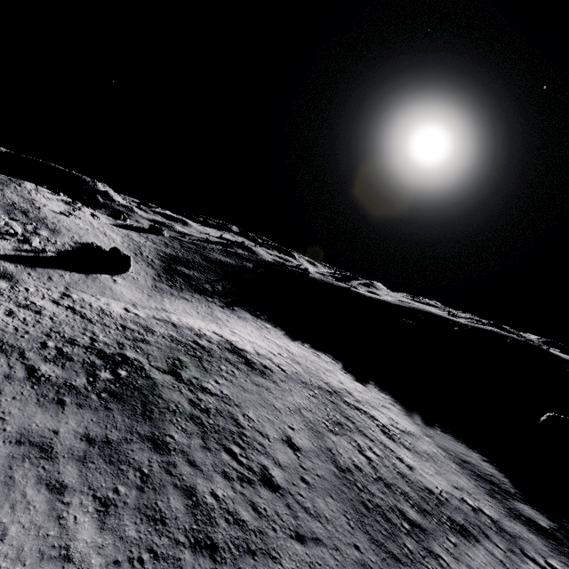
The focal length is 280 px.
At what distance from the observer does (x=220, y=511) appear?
417 inches

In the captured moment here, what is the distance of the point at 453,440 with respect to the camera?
23312 mm

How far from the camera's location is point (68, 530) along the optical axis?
27.7ft

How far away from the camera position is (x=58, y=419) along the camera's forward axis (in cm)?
1190

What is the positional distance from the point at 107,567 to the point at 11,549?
8.22ft

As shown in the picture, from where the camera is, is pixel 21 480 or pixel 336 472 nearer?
pixel 21 480

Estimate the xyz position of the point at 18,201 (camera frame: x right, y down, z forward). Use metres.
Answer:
(-31.76, -9.92, 33.94)

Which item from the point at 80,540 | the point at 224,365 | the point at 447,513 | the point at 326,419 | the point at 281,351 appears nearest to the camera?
the point at 80,540

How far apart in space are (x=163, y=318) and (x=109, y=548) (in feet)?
64.0

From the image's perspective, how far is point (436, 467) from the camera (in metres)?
18.8

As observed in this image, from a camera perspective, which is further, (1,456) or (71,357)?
(71,357)

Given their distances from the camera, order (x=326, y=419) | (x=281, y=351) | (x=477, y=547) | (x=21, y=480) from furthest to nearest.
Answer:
(x=281, y=351) → (x=326, y=419) → (x=477, y=547) → (x=21, y=480)

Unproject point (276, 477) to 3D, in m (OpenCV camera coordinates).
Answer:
(-0.34, 8.81, 12.97)

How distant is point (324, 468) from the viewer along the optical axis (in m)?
14.6

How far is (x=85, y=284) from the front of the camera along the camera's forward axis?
89.5 feet

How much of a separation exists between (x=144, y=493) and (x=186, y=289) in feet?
100

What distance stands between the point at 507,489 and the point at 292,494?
16.9 metres

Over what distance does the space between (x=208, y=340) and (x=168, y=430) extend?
454 inches

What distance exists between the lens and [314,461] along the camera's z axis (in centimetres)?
1479

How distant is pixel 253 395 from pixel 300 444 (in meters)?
4.42

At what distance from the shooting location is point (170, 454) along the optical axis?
12.1 metres

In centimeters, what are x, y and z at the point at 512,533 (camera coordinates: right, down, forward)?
(1236, 1352, 1542)

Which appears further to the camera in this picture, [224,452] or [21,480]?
[224,452]
